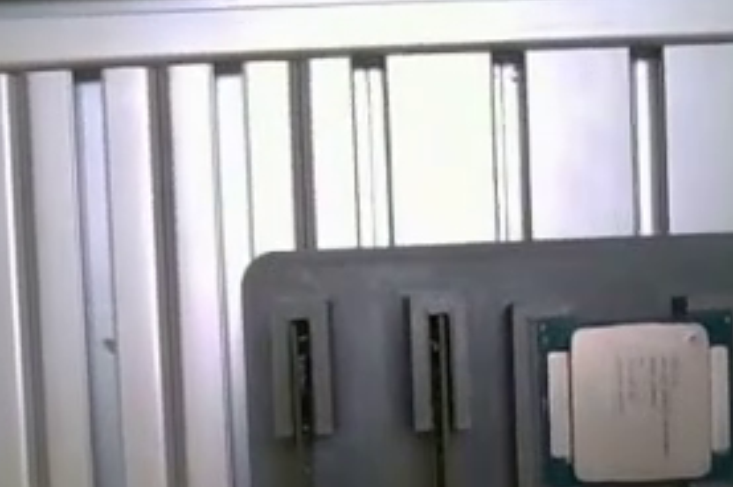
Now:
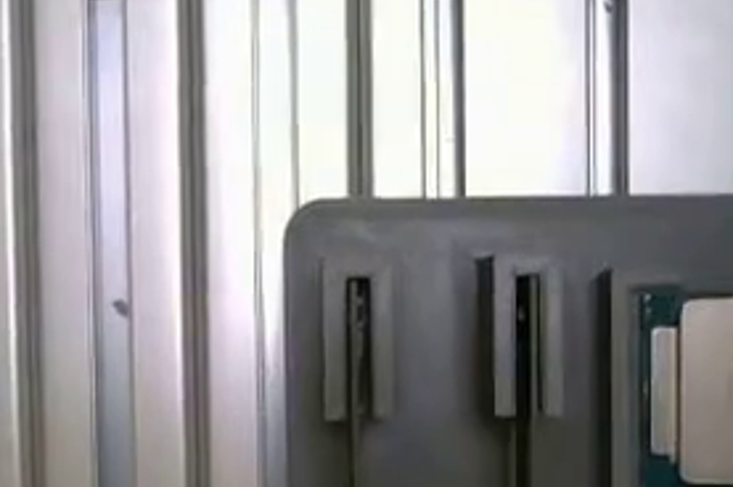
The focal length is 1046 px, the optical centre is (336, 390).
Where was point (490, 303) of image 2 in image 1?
[409, 337]
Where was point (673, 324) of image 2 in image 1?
[565, 349]
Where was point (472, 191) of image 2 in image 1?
[398, 239]
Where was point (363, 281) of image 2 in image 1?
[303, 323]
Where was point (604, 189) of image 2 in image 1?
[511, 231]
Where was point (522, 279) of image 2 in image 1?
[434, 317]
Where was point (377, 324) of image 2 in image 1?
[316, 357]
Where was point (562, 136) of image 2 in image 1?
[475, 187]
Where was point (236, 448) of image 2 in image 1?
[209, 458]
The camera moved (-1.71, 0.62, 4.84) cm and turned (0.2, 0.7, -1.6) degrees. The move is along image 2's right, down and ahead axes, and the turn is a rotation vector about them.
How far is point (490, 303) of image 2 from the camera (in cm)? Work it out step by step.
Same point in image 1: (409, 337)
Lens distortion: small
Without the rotation = (409, 337) rotated by (-0.2, -0.7, 1.6) degrees = (398, 343)
Disparity in x = 398 − 490 = -92 px
Pixels from centre = 398 − 336 = 62 px
Depth = (focal length × move right − pixels from centre × move ahead) / disparity = (1046 × (-1.71) − 62 × 4.84) / (-92) = (-1788.66 − 300.08) / (-92) = -2088.74 / (-92) = 22.7 cm
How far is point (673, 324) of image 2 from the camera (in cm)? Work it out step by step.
Same point in image 1: (565, 349)
Lens distortion: small
Without the rotation = (565, 349) rotated by (-0.2, -0.7, 1.6) degrees = (553, 359)
Disparity in x = 553 − 673 = -120 px
Pixels from centre = 553 − 336 = 217 px
Depth = (focal length × move right − pixels from centre × move ahead) / disparity = (1046 × (-1.71) − 217 × 4.84) / (-120) = (-1788.66 − 1050.28) / (-120) = -2838.94 / (-120) = 23.7 cm
